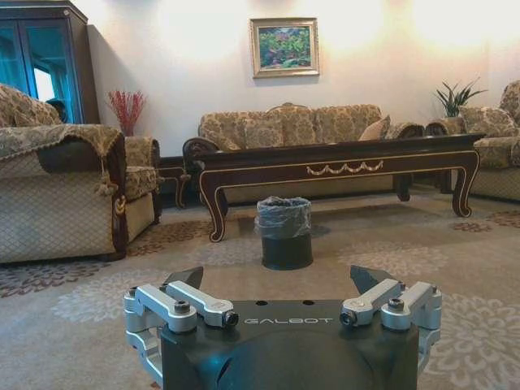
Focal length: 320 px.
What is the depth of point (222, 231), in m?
1.86
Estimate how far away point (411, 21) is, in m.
3.87
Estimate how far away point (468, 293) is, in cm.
101.0
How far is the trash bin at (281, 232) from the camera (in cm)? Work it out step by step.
Real size ~ 20.6 cm
Opposite edges: (260, 234), (310, 231)
Size in the image = sqrt((310 - 260)**2 + (234 - 231)**2) = 50 px
Distance = focal length * real size / size in the image = 320 * 20.6 / 50 = 131.8 cm
